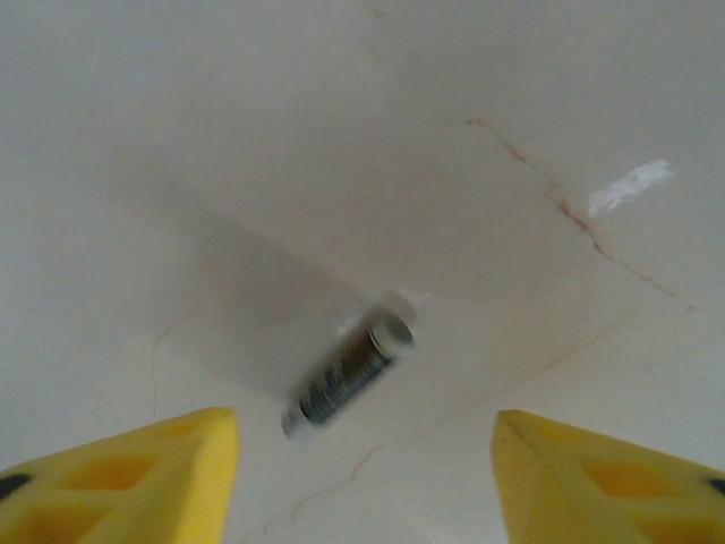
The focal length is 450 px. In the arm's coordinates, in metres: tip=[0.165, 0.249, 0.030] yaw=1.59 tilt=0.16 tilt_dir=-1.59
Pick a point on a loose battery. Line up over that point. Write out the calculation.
Loose battery: at (349, 376)
Spot straight below the gripper: (375, 387)
Error right in the picture ~ -0.006 m
Error up in the picture ~ 0.003 m
Picture right, in the arm's axes = (cos(yaw), sin(yaw)) = (cos(1.59), sin(1.59)) = (-0.019, 1.000)
Picture up, in the arm's axes = (-sin(yaw), cos(yaw)) = (-1.000, -0.019)
Move = error right * picture right + error up * picture up = -0.006 * (-0.019, 1.000) + 0.003 * (-1.000, -0.019) = (-0.003, -0.006) m
Target = tip + move = (0.165, 0.249) + (-0.003, -0.006) = (0.162, 0.243) m
Length of the move = sqrt((-0.003)**2 + (-0.006)**2) = 0.007 m
Lined up to begin with (within 0.02 m)? 0.007 < 0.02, so yes
